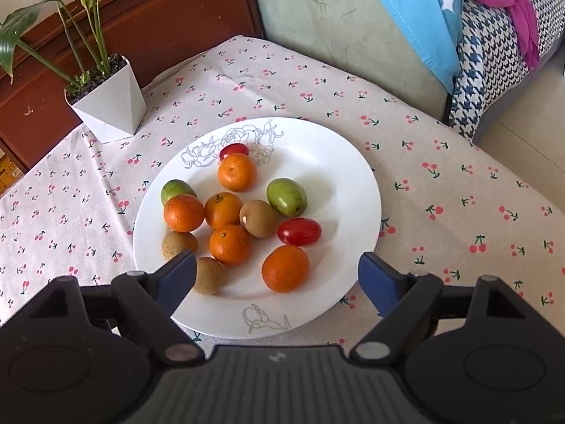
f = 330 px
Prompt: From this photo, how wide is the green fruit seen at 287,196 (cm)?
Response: It measures about 3.4 cm.

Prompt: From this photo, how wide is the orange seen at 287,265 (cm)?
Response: It measures about 3.3 cm.

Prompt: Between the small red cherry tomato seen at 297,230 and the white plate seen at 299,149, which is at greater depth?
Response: The more distant is the white plate.

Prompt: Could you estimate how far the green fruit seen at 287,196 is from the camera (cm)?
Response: The depth is 23.9 cm.

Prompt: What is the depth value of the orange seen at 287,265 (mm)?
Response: Roughly 202 mm from the viewpoint.

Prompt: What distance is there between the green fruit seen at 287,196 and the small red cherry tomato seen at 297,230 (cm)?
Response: It's about 2.7 cm.

